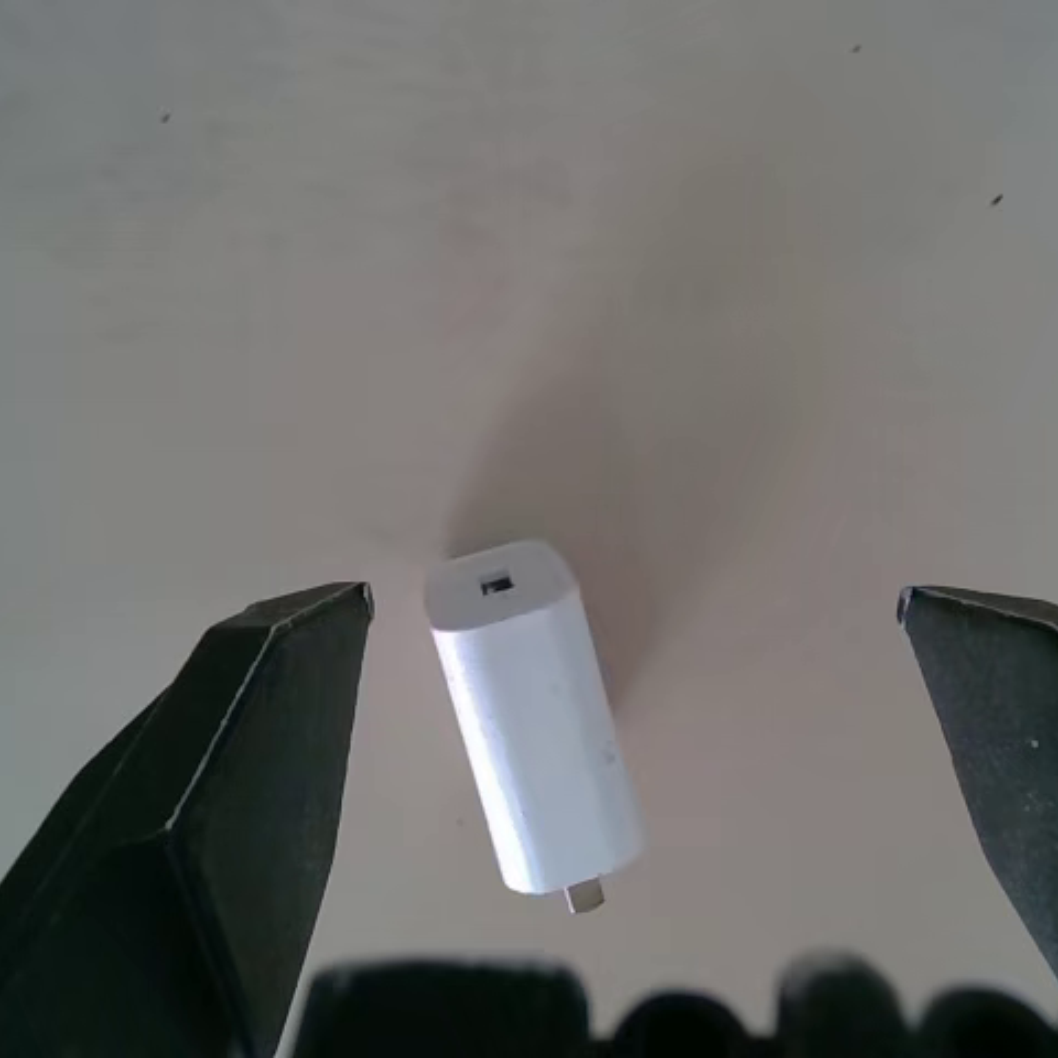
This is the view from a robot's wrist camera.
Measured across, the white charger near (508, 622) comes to 0.023 meters.
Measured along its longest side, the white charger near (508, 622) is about 0.062 meters.
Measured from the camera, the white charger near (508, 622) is 0.130 meters away.
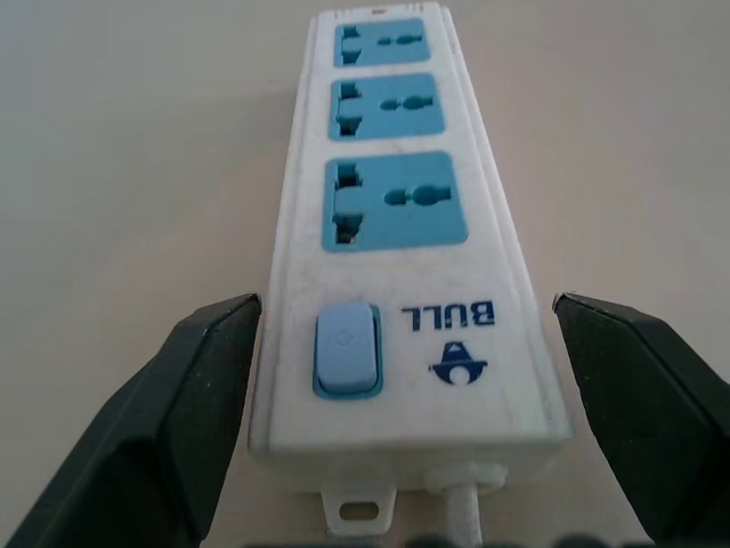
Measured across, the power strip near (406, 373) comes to 0.055 meters.
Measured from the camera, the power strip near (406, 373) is 0.078 meters away.
